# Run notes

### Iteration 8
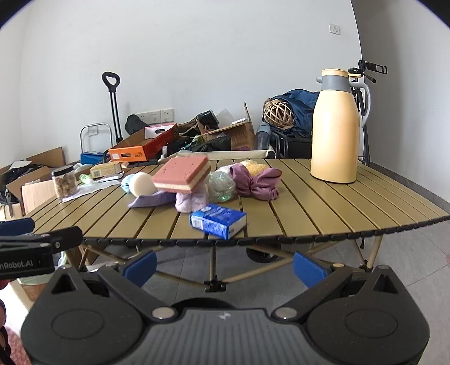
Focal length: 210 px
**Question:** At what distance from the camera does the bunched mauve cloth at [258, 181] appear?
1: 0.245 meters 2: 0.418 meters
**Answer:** 2

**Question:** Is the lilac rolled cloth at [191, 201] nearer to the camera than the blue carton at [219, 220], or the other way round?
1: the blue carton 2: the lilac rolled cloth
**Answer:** 1

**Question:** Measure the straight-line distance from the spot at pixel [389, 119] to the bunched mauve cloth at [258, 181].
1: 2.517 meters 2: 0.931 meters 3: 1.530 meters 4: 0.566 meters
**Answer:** 1


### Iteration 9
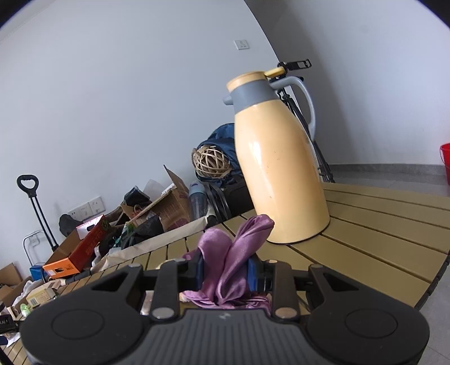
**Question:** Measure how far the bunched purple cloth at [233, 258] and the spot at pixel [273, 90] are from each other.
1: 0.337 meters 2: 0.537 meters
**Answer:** 1


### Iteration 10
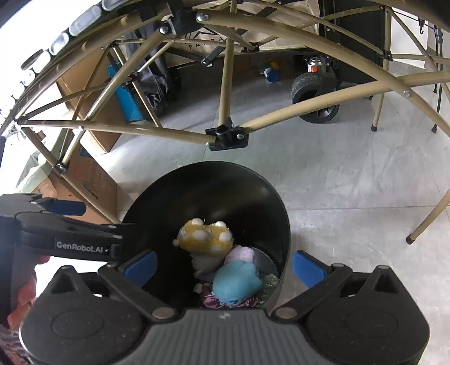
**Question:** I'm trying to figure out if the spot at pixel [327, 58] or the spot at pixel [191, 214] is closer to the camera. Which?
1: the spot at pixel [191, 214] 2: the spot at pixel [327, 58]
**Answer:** 1

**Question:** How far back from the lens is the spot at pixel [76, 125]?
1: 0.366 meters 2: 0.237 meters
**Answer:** 2

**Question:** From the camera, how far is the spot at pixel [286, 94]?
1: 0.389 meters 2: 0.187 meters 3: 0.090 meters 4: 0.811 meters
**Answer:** 4

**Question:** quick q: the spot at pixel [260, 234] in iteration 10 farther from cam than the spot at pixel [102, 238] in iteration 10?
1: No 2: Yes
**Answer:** 2

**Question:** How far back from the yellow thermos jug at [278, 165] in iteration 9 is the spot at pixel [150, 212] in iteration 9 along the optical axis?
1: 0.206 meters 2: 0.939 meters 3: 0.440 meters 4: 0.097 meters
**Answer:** 3

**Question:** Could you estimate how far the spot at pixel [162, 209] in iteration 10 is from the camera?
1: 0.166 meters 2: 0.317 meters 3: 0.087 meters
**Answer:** 2

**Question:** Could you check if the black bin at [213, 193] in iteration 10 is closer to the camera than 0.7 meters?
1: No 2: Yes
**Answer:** 2

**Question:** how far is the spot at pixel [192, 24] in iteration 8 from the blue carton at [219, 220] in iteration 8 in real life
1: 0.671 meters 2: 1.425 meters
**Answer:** 2

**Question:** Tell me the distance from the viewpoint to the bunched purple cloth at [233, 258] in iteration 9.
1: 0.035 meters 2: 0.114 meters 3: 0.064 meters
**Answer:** 2

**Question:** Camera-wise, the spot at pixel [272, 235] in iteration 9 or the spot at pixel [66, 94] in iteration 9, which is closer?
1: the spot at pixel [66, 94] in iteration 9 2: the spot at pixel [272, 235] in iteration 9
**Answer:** 2

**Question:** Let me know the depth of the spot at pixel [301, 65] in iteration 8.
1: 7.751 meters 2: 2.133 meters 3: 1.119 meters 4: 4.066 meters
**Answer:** 3

